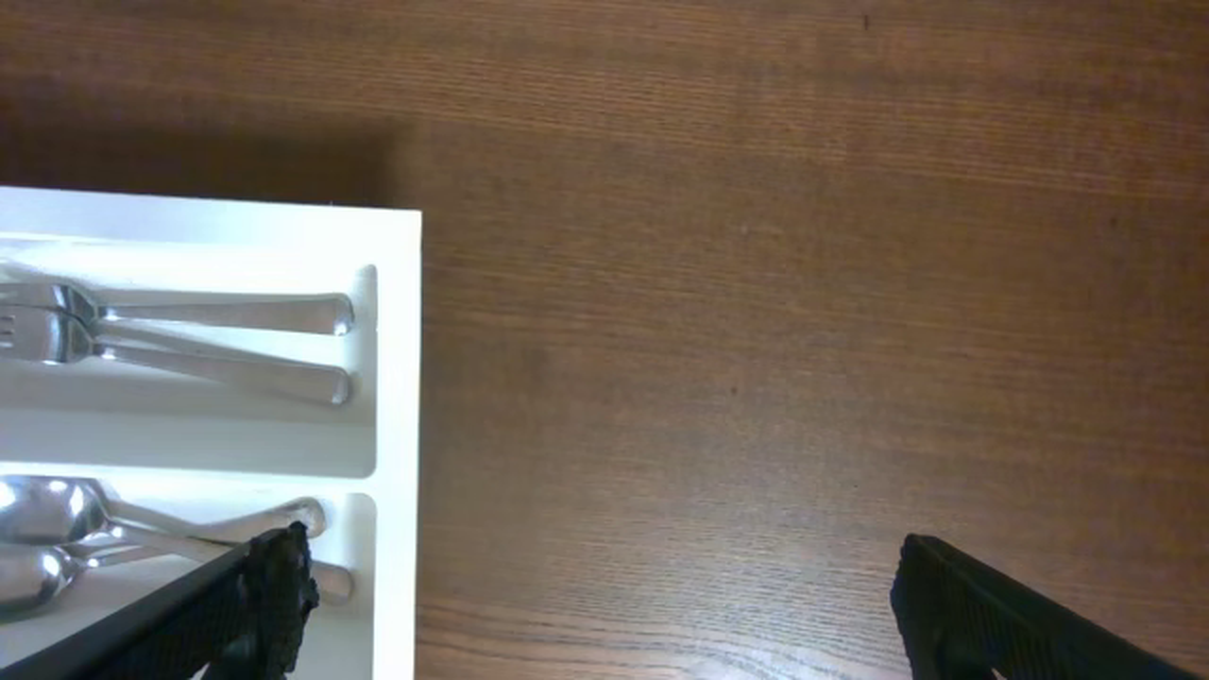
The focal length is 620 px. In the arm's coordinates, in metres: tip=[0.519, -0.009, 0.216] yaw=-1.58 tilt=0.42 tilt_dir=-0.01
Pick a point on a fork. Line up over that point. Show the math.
Fork: pixel (44, 337)
Where the gripper would land: (601, 404)
Offset right in the picture: about -0.271 m
Offset up in the picture: about 0.034 m
Picture right, in the arm's axes = (cos(yaw), sin(yaw)) = (cos(-1.58), sin(-1.58)) = (-0.009, -1.000)
Picture up, in the arm's axes = (-sin(yaw), cos(yaw)) = (1.000, -0.009)
Move = offset right * picture right + offset up * picture up = -0.271 * (-0.009, -1.000) + 0.034 * (1.000, -0.009) = (0.036, 0.271) m
Target = tip + move = (0.519, -0.009) + (0.036, 0.271) = (0.555, 0.262) m
Distance to move = sqrt(0.036^2 + 0.271^2) = 0.273 m
Lined up before moving (within 0.02 m)? 0.273 >= 0.02, so no
